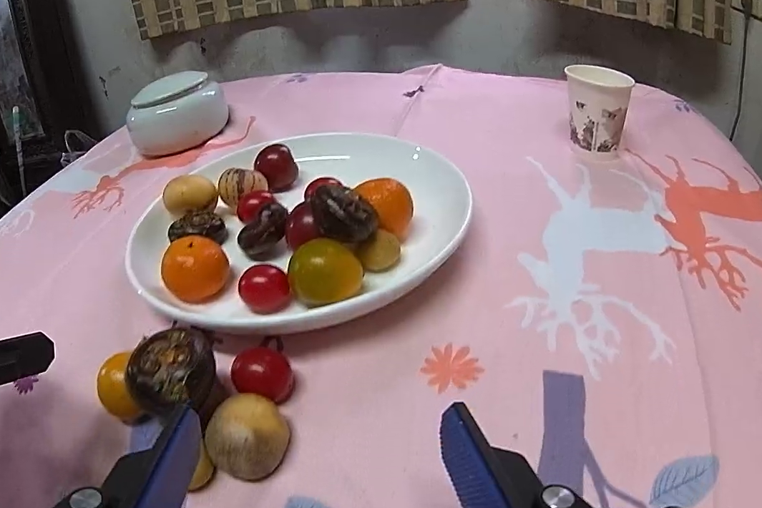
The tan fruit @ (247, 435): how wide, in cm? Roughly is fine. 4 centimetres
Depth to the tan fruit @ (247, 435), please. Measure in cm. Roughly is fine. 19 centimetres
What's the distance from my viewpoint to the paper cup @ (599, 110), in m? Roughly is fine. 0.32 metres
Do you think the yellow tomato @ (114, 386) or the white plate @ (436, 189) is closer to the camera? the yellow tomato
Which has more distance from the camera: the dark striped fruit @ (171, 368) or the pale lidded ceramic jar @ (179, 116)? the pale lidded ceramic jar
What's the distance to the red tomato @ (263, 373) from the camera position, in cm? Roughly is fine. 22 centimetres
